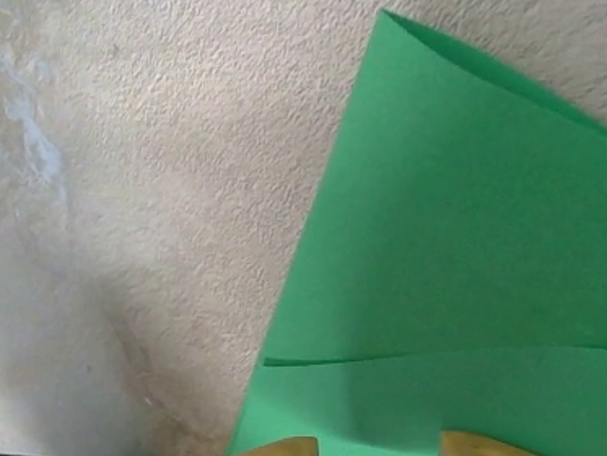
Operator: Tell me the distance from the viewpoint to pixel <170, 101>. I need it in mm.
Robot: 103 mm
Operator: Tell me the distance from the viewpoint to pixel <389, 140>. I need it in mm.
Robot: 76 mm
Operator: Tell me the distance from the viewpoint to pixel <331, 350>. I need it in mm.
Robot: 96 mm
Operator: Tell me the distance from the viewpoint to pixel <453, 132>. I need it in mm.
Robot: 70 mm
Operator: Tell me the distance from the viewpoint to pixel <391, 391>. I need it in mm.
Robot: 90 mm
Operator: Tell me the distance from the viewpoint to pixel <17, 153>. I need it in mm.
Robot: 140 mm
